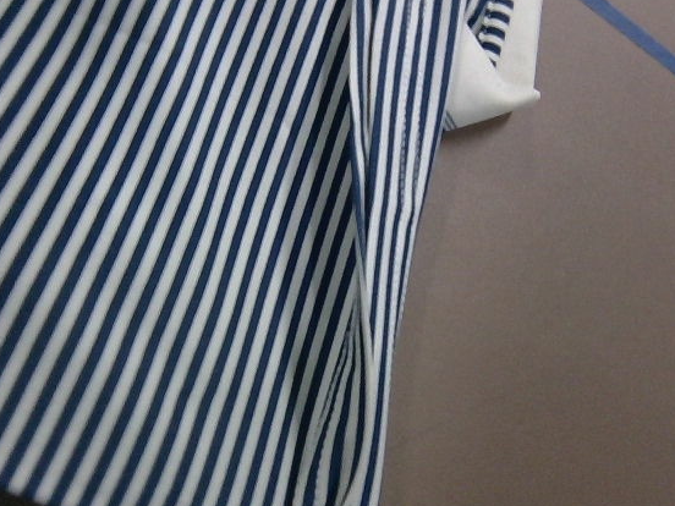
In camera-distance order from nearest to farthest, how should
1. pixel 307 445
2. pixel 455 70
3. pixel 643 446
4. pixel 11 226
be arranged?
1. pixel 11 226
2. pixel 307 445
3. pixel 455 70
4. pixel 643 446

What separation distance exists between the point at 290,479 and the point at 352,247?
0.075 m

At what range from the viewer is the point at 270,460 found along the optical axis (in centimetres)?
17.1

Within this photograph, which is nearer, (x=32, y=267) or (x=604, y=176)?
(x=32, y=267)

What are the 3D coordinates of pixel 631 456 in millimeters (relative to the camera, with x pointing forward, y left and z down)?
(233, -119, 82)

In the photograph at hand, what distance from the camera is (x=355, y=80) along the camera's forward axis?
18.3cm

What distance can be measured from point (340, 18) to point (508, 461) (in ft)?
0.552

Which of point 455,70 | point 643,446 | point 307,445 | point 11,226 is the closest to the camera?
point 11,226

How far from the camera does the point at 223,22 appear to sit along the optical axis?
0.179 metres

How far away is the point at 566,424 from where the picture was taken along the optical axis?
0.221 m

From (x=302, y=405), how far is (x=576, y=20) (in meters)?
0.206

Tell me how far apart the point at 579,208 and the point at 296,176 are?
0.126 meters

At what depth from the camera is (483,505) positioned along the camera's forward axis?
0.656ft

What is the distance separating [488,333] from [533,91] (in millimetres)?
97

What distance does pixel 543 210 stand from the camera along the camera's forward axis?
230mm

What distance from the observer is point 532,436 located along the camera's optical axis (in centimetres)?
21.3

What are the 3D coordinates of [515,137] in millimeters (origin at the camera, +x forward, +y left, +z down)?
(229, -71, -46)

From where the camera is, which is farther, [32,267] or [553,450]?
[553,450]

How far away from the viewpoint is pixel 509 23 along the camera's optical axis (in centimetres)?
22.6

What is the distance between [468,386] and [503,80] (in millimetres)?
116

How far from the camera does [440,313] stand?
0.665 ft

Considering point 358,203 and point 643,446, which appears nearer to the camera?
point 358,203

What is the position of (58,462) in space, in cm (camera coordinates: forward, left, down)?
(15.0, 7.5, 5.6)
